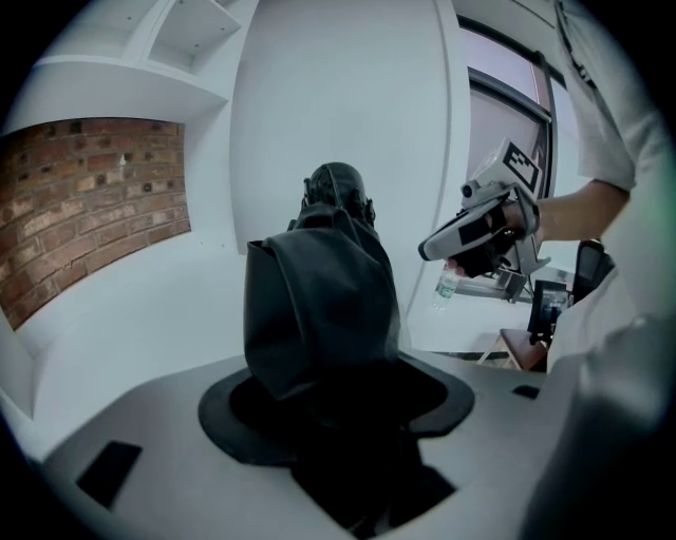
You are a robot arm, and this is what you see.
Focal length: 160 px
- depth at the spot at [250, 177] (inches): 28.2
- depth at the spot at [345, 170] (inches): 4.3
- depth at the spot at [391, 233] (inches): 28.7
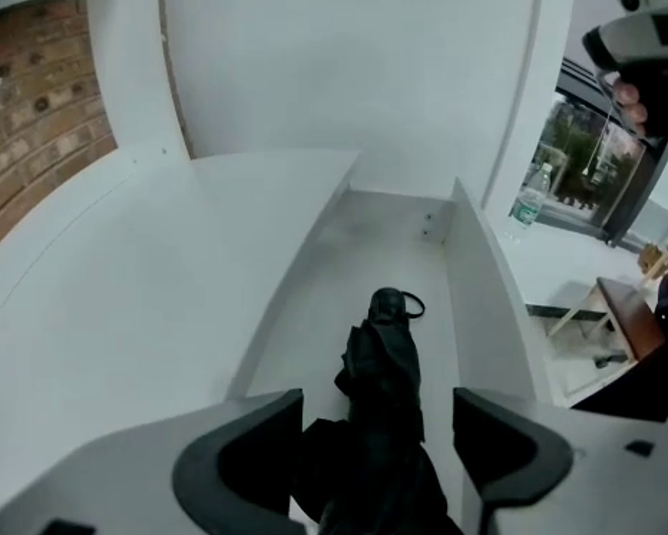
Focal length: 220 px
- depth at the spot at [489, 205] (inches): 24.4
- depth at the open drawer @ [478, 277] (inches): 7.2
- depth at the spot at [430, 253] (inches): 12.9
